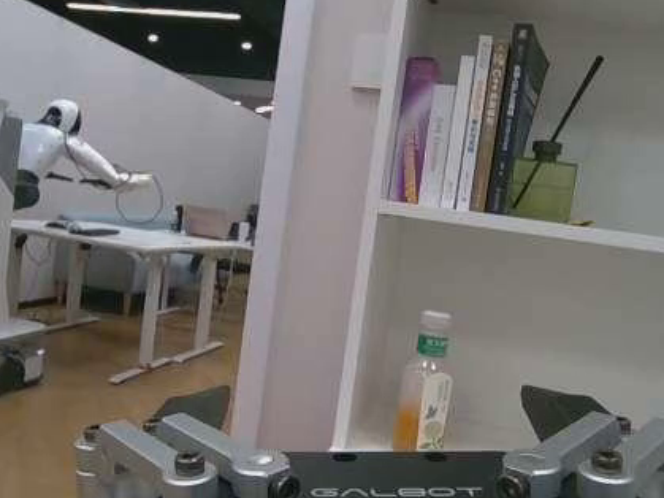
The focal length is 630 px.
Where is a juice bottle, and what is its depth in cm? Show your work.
Location: (425, 395)
Opposite edges: (403, 378), (450, 386)
Apparent size = sqrt((450 - 403)^2 + (386 - 378)^2) = 48 px
True size: about 6.3 cm
Distance from the camera = focal length * true size / apparent size = 630 * 6.3 / 48 = 82.7 cm
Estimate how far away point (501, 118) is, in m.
0.837
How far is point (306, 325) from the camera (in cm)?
112.4
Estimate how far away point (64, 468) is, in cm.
223.0
